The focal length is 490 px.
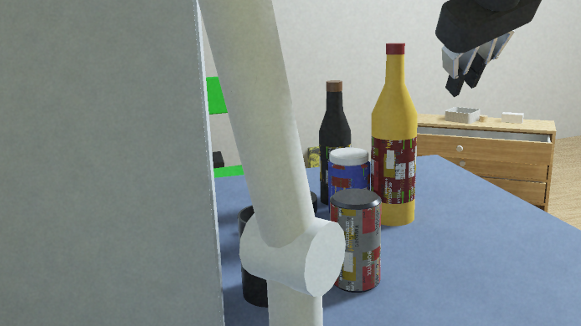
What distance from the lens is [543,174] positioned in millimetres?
2115

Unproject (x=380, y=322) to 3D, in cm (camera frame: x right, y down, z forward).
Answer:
(10.6, 18.6, 57.2)

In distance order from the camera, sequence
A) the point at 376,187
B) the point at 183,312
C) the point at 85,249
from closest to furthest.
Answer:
the point at 85,249
the point at 183,312
the point at 376,187

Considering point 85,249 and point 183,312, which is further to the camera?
point 183,312

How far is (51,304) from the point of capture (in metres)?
0.47

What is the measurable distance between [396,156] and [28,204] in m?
0.53

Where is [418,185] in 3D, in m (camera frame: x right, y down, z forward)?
(0.267, 0.046, 1.009)

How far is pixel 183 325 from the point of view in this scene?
1.646 feet

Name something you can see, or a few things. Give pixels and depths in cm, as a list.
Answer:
- bottle (394,143): 78.0 cm
- can (359,238): 60.7 cm

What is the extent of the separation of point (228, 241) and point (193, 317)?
0.966 feet

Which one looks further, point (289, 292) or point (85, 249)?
point (85, 249)

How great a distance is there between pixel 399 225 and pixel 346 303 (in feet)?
0.82

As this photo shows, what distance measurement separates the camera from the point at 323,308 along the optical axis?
60.4 cm

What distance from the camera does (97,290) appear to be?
0.48 meters

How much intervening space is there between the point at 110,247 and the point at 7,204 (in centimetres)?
9.4

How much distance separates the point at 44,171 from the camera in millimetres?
437

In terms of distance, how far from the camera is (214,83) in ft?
6.56

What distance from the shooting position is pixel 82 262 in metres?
0.47
